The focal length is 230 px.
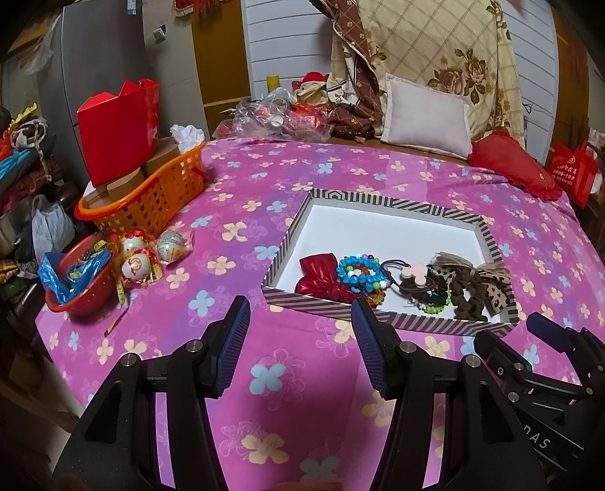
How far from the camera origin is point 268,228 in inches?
15.42

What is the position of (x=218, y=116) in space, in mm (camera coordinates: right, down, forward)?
(-481, -784, 1178)

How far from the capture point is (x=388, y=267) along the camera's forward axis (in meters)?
0.31

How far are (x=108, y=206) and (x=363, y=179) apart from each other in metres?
0.53

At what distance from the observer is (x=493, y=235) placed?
34.8 centimetres

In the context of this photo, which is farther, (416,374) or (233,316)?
(233,316)

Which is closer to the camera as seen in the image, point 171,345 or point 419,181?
point 171,345

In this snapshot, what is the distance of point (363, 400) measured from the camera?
0.620ft

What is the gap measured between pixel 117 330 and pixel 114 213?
198 millimetres

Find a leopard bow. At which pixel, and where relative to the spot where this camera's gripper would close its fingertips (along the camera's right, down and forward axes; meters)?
[488, 280], offset (0.258, 0.010, 0.108)

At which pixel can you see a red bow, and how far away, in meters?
[321,280], 0.282 meters

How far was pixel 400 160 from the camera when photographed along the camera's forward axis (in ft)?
1.95

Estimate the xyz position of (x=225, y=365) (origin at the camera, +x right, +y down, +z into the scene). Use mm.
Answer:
(-27, 44, 76)

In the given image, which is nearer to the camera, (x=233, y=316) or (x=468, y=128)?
(x=233, y=316)

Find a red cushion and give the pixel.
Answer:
[511, 166]

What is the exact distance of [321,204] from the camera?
0.43m

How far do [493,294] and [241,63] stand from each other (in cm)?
139.7

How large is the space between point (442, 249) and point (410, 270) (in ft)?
0.33

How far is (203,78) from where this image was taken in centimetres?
102.1

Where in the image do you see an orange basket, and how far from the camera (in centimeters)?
[159,189], 39.0 centimeters

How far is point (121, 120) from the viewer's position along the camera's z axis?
0.27 m

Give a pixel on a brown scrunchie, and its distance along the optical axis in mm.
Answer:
[471,298], 237 mm

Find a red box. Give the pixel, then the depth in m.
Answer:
(117, 128), 0.274 m
